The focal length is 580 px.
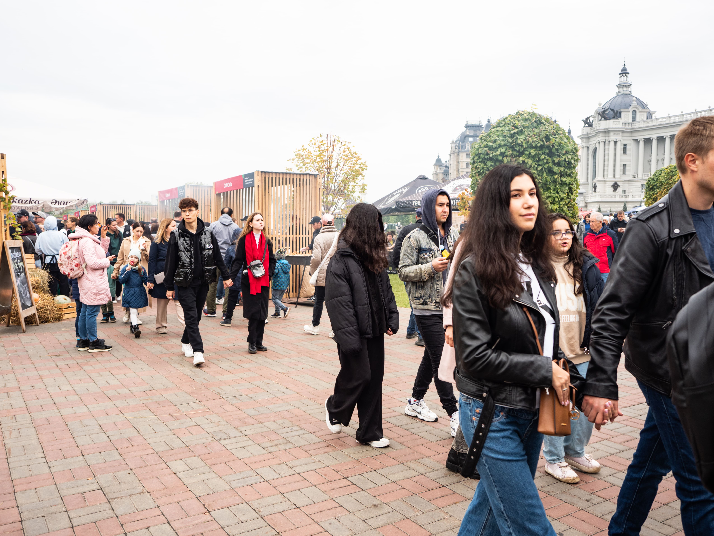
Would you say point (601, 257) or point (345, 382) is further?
point (601, 257)

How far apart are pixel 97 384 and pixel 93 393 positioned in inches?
16.1

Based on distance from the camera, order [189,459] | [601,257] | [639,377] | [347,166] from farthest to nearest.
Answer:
[347,166] → [601,257] → [189,459] → [639,377]

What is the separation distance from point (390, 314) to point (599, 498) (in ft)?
6.77

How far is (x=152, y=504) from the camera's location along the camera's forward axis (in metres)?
3.72

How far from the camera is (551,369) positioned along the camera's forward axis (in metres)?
2.12

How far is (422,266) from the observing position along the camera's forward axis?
498cm

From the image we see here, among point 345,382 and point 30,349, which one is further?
point 30,349

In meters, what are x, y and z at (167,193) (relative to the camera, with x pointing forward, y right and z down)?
(24.56, -8.09, -3.18)

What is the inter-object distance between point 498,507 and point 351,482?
2.07 meters

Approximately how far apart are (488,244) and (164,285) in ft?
22.1

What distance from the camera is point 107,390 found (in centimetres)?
642

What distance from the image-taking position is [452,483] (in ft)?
13.3

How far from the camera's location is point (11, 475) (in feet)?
13.7

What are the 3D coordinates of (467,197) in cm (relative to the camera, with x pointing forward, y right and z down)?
(2650, 509, -325)

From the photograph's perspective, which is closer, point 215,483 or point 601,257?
point 215,483

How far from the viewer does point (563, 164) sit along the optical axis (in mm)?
26156

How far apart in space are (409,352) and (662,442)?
610cm

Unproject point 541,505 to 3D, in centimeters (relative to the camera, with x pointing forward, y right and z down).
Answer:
(218, 70, 90)

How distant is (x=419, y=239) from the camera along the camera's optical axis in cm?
515

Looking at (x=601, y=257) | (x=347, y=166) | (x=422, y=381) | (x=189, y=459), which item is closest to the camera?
(x=189, y=459)

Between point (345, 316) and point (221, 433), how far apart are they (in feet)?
5.36

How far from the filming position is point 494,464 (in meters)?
2.19
